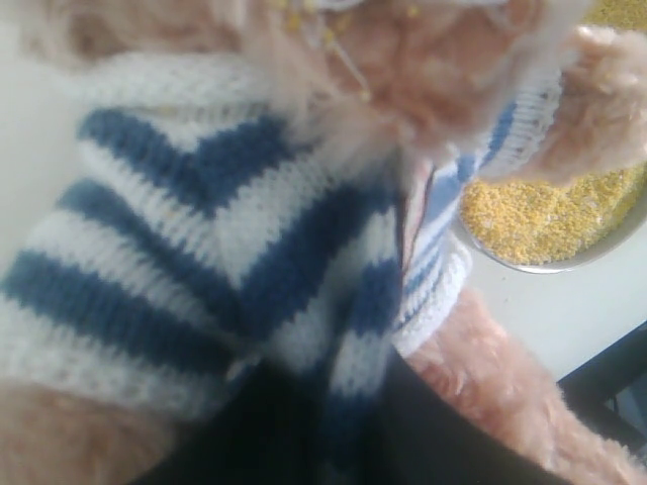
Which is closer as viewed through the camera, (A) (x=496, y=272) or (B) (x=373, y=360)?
(B) (x=373, y=360)

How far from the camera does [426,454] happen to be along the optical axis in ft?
0.210

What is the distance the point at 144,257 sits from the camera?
89 millimetres

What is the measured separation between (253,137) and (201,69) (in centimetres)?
1.6

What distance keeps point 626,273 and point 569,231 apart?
14.2 centimetres

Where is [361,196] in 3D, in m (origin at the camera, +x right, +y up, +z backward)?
(0.007, 0.004, -0.092)

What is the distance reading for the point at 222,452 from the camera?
0.219 feet

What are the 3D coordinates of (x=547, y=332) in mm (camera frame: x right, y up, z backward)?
(151, -76, -336)

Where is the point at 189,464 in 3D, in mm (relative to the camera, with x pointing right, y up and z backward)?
(-17, -31, -64)

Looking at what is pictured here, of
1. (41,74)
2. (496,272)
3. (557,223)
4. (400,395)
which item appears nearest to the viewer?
(400,395)

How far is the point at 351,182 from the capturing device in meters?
0.093

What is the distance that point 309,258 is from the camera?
3.55 inches

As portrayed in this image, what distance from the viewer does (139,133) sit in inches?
3.55

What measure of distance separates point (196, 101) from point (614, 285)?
1.136 ft

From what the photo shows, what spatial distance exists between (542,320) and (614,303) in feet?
0.206

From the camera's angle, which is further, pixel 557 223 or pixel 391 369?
pixel 557 223

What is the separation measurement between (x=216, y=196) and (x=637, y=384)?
50.2 cm

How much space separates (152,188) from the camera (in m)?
0.088

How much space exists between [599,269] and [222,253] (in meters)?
0.322

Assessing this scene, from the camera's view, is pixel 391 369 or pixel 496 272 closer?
pixel 391 369

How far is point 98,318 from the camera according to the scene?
0.085 meters

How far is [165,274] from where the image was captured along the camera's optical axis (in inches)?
3.53

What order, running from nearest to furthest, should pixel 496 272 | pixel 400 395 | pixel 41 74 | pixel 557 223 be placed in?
pixel 400 395 → pixel 41 74 → pixel 557 223 → pixel 496 272
